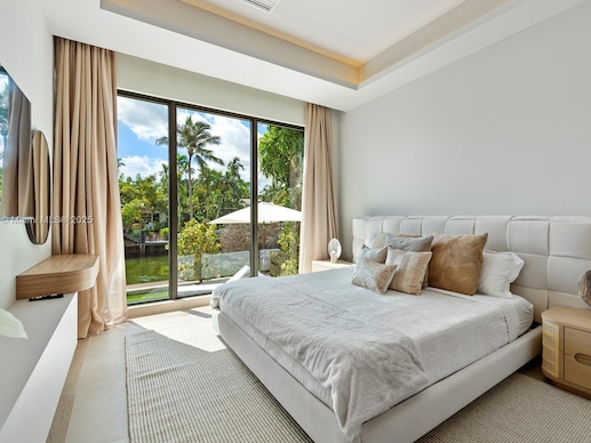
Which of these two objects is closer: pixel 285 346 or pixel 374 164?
pixel 285 346

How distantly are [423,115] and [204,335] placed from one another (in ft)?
11.1

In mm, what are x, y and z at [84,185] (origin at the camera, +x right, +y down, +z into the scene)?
(-2063, -354, 2968)

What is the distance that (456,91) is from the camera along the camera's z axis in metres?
2.96

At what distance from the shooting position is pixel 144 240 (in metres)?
3.48

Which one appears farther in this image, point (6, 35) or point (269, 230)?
point (269, 230)

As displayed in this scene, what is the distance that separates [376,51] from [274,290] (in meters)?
3.02

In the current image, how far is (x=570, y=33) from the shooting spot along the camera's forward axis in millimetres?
2175

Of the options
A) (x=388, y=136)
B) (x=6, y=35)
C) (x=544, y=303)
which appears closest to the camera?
(x=6, y=35)

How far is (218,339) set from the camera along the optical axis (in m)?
2.78

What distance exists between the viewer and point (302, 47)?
3.27m

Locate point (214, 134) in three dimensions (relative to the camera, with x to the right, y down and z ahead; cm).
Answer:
(-106, -116, 389)

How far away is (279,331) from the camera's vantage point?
5.46ft

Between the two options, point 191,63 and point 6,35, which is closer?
point 6,35

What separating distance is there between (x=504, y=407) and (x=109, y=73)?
4.36 meters

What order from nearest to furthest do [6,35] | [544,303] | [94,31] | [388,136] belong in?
[6,35]
[544,303]
[94,31]
[388,136]

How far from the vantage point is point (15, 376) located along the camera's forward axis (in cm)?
103

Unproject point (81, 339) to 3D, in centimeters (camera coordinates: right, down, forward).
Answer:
(-198, 110, 282)

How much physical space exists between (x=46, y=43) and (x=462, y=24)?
12.0ft

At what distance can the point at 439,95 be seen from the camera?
3.13 meters

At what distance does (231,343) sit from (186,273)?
5.60ft

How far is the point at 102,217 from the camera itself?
3049 millimetres

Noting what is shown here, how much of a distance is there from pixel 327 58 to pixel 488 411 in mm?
3664
